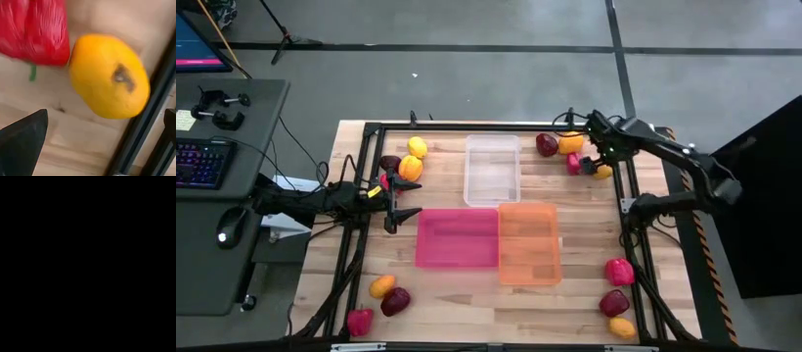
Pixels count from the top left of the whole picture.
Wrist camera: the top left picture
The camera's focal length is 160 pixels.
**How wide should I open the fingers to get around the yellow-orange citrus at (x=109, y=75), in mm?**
87

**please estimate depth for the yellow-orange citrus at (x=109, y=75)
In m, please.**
0.132

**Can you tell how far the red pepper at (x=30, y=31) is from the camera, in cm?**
11.2

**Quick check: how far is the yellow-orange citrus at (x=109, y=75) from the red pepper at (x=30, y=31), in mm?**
68

